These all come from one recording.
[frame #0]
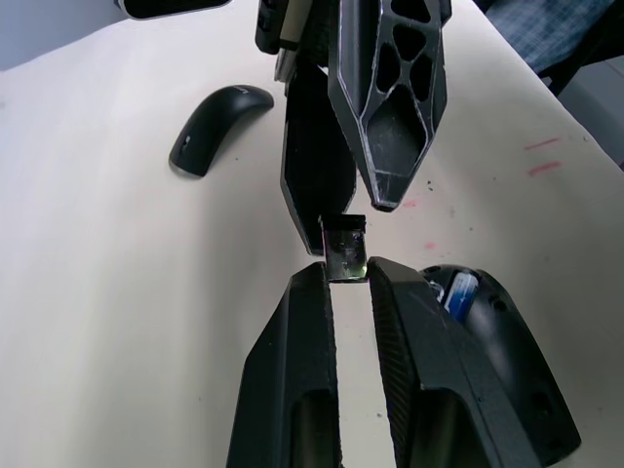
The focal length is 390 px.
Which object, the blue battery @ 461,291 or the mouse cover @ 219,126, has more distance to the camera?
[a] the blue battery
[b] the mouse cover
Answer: [b] the mouse cover
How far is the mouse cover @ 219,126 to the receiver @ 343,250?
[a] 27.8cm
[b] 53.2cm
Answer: [a] 27.8cm
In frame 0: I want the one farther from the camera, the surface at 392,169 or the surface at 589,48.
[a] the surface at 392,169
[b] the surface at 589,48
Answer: [b] the surface at 589,48
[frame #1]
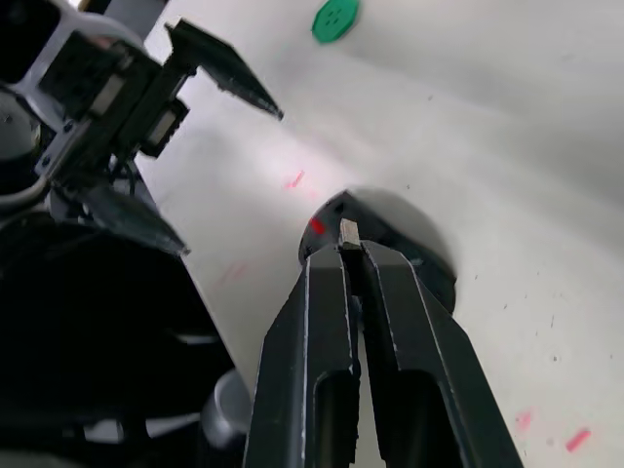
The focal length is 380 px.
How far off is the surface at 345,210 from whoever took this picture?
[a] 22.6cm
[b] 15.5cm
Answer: [a] 22.6cm
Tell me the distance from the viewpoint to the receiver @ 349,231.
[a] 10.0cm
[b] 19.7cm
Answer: [a] 10.0cm
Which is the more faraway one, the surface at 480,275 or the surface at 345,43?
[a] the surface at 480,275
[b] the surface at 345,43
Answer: [b] the surface at 345,43
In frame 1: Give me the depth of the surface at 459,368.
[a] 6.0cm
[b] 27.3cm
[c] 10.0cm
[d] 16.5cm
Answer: [a] 6.0cm
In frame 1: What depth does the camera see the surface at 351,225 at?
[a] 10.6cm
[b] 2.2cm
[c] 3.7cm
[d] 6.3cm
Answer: [a] 10.6cm
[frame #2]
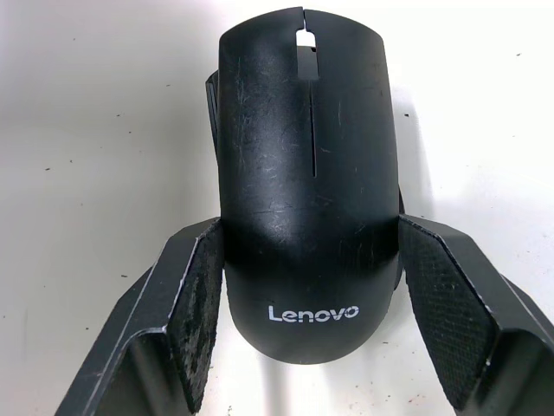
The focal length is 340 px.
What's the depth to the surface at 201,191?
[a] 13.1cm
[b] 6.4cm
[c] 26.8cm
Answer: [a] 13.1cm
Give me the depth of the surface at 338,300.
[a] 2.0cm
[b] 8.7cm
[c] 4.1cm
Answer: [b] 8.7cm
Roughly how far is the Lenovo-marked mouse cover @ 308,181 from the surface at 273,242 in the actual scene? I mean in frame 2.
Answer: 1.8cm
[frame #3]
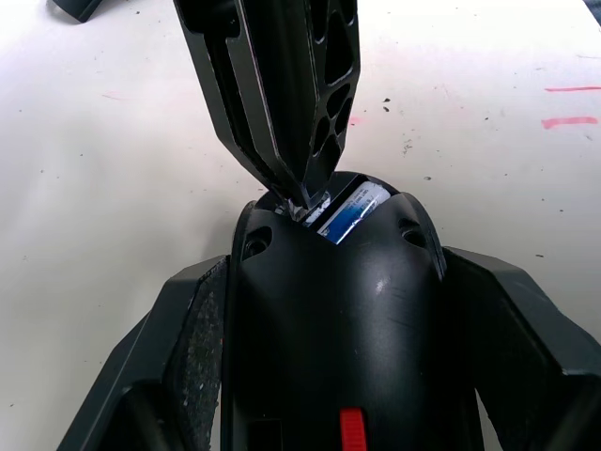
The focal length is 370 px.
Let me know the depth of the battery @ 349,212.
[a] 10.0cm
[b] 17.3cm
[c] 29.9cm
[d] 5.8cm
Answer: [a] 10.0cm
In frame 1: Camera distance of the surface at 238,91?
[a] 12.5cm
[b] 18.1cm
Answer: [b] 18.1cm
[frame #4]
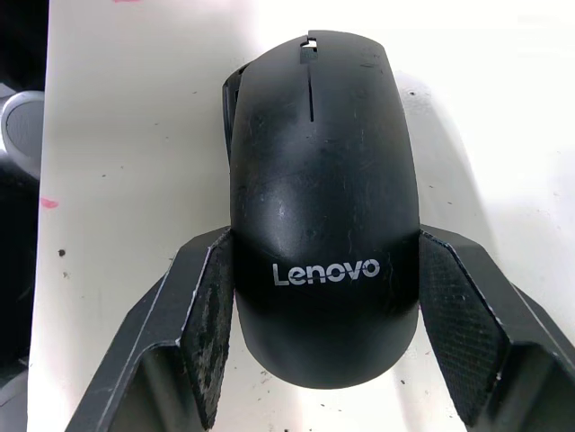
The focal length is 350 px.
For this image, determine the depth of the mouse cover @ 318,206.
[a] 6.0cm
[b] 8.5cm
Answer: [b] 8.5cm
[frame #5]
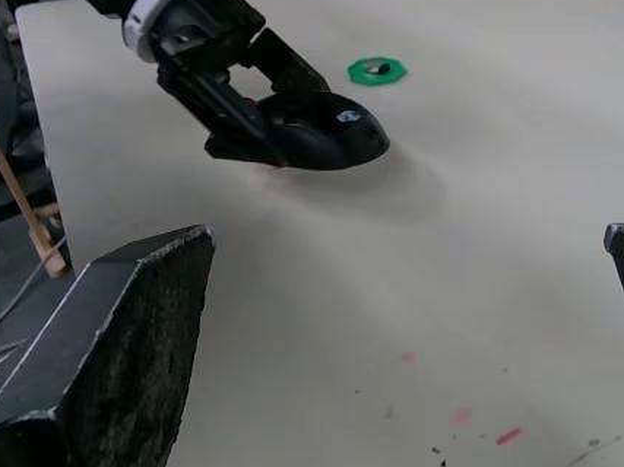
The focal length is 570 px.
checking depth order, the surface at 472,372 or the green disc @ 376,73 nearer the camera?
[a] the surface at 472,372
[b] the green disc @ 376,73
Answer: [a] the surface at 472,372
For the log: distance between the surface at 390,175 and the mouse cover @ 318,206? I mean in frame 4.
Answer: 2.2cm
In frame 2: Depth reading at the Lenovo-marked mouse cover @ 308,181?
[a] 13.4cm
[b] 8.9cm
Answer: [b] 8.9cm
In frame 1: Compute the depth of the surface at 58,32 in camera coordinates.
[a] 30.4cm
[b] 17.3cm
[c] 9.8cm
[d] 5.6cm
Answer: [b] 17.3cm
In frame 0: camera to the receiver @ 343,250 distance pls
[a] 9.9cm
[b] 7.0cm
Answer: [a] 9.9cm
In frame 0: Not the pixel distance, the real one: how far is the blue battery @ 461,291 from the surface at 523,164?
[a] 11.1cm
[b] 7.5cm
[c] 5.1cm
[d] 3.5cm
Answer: [a] 11.1cm
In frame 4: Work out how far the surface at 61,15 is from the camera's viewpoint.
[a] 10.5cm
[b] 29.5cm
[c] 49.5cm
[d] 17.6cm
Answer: [d] 17.6cm
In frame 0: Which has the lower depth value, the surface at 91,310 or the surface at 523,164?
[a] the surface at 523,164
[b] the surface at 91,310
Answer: [a] the surface at 523,164
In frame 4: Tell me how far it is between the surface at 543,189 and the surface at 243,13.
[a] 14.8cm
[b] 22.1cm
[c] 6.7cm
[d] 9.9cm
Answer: [a] 14.8cm
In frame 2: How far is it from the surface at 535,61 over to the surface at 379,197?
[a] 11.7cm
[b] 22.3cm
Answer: [a] 11.7cm
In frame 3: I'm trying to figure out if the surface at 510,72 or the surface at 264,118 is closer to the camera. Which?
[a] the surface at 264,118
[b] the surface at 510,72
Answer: [a] the surface at 264,118
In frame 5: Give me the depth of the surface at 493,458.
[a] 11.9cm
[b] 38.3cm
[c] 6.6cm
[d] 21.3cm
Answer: [d] 21.3cm
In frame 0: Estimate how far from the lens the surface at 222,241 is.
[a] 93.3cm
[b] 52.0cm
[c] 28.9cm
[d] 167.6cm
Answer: [c] 28.9cm
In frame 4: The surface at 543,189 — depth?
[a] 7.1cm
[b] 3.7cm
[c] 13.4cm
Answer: [c] 13.4cm
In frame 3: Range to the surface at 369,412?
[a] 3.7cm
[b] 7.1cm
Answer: [b] 7.1cm
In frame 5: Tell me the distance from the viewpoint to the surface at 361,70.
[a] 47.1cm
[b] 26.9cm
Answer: [a] 47.1cm
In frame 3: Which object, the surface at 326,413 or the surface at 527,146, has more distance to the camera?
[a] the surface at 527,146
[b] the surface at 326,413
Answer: [a] the surface at 527,146
